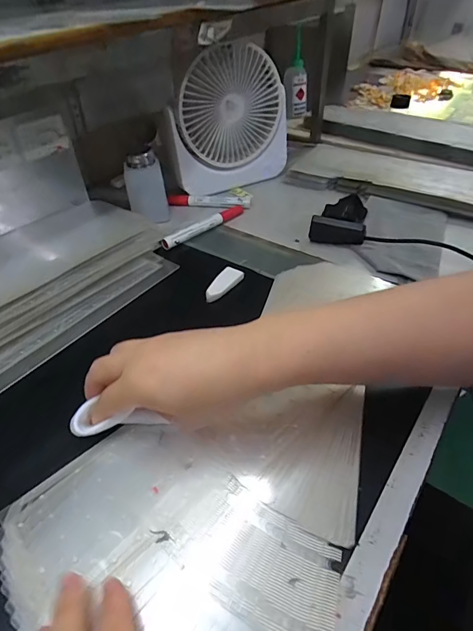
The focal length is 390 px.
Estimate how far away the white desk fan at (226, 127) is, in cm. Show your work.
Edge pixels: (220, 41), (220, 193)
Physical size across the view ≈ 22.8 cm
Apparent size = 193 - 41 = 152 px
Depth = focal length * physical size / apparent size = 390 * 22.8 / 152 = 58.5 cm
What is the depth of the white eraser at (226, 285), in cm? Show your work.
Edge pixels: (206, 302), (241, 271)
Physical size across the view ≈ 5.4 cm
Apparent size = sqrt((241 - 206)^2 + (302 - 271)^2) = 47 px
Depth = focal length * physical size / apparent size = 390 * 5.4 / 47 = 44.8 cm
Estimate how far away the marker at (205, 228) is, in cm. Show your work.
Edge pixels: (161, 246), (242, 207)
Physical size across the view ≈ 12.7 cm
Apparent size = sqrt((242 - 161)^2 + (246 - 207)^2) = 90 px
Depth = focal length * physical size / apparent size = 390 * 12.7 / 90 = 55.0 cm
